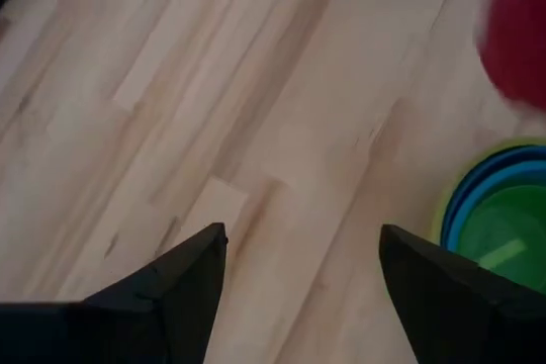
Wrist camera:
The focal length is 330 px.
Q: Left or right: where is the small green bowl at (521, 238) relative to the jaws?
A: right
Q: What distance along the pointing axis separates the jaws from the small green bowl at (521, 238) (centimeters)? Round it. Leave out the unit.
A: 15
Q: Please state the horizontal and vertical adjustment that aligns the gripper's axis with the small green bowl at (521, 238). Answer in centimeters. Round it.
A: right 19; down 8
